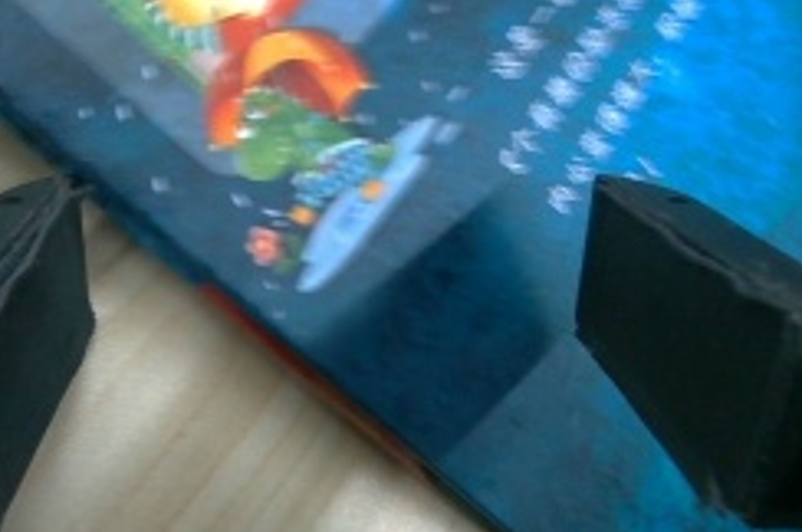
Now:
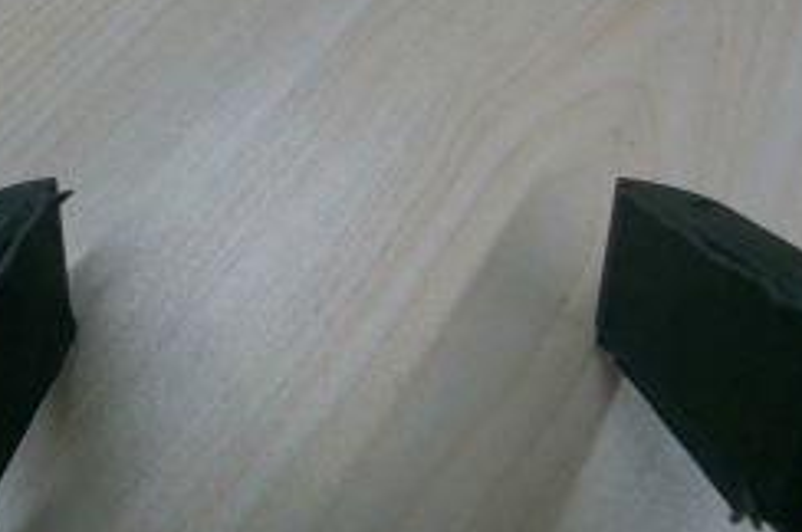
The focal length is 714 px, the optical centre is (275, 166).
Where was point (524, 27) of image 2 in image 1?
hidden
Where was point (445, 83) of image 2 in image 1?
hidden
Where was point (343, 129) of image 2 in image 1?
hidden
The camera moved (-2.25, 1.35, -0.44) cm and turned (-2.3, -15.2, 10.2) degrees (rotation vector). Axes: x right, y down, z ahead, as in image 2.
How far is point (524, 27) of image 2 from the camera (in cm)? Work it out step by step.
In image 1: hidden, so can't triangulate
Estimated depth ≈ 13.5 cm
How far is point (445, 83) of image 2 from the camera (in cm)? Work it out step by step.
In image 1: hidden, so can't triangulate
Estimated depth ≈ 12.8 cm
